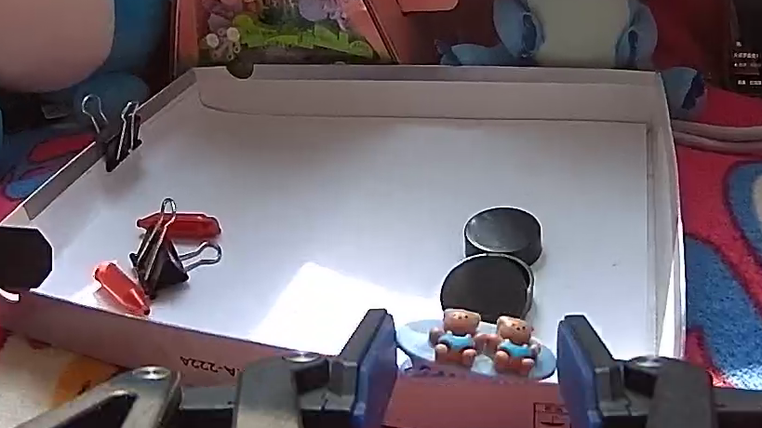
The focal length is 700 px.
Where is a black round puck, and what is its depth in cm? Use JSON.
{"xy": [490, 283], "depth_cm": 25.6}
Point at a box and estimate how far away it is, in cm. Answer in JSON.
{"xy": [340, 182], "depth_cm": 35.1}
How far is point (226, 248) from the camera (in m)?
0.308
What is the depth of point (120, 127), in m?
0.352
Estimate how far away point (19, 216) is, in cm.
28.3
